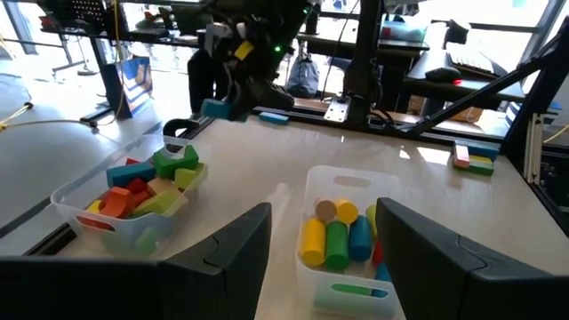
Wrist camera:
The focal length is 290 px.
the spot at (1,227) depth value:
1554mm
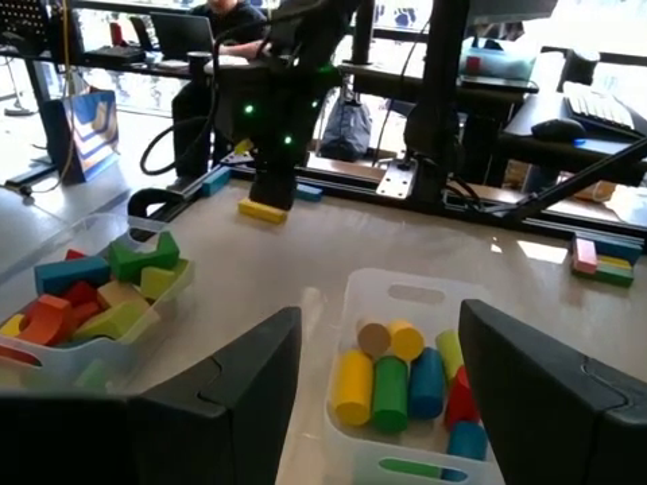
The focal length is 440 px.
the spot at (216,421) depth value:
52mm
